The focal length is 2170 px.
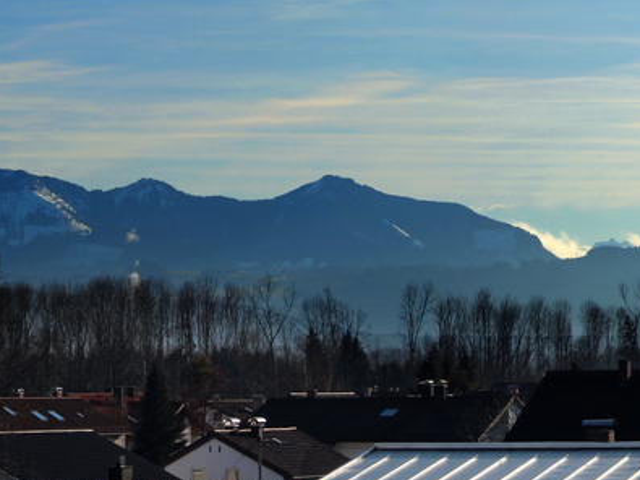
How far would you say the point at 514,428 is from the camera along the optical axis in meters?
72.0

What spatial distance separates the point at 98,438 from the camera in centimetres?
7388

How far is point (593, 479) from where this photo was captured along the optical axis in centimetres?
2128

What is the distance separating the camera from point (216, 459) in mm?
67877

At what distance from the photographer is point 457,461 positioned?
22535 mm

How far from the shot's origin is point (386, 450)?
2358 cm

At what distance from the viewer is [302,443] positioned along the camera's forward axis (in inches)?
2913
